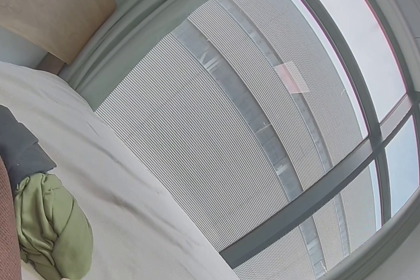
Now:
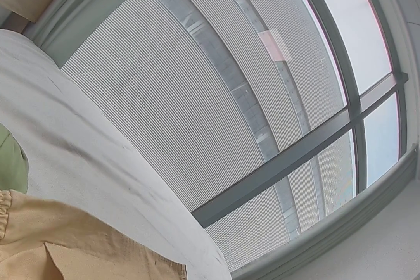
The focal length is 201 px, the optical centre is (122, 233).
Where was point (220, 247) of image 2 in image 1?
out of view
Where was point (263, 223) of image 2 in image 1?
[291, 262]
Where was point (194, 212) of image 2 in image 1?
[222, 253]
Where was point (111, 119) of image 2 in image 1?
[142, 161]
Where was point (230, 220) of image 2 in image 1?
[258, 260]
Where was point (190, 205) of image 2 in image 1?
[217, 246]
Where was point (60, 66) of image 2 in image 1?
[94, 110]
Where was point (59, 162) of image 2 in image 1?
[111, 219]
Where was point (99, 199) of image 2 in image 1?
[148, 257]
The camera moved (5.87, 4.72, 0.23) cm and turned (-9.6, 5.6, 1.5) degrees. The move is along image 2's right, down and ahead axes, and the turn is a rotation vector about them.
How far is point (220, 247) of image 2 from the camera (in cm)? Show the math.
Same point in image 1: out of view, so can't triangulate
Depth by eye ≈ 159.9 cm
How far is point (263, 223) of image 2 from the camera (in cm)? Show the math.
Same point in image 1: (291, 262)
Lens distortion: too large to triangulate
Depth by eye ≈ 143.7 cm
